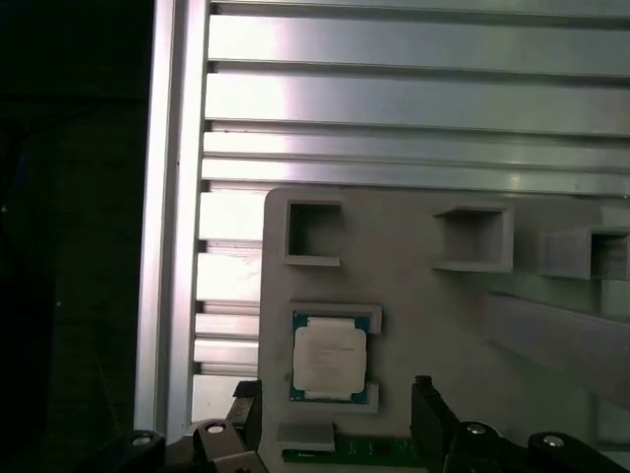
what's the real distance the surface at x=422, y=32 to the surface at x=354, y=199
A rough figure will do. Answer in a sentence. The distance is about 0.12 m.
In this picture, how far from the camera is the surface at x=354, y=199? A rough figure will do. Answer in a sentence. It's 0.25 m away.
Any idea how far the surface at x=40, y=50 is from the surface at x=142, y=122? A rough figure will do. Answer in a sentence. That's roughly 0.35 m.
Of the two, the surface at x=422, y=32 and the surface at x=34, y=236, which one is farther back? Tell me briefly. The surface at x=34, y=236, I'd say.
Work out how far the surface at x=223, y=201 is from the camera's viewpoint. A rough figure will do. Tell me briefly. Approximately 0.26 m.
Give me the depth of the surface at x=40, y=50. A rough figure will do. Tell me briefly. Somewhere near 1.09 m.
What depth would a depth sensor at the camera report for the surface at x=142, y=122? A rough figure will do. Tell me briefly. Maybe 1.09 m.
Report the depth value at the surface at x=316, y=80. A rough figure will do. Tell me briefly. Approximately 0.26 m.
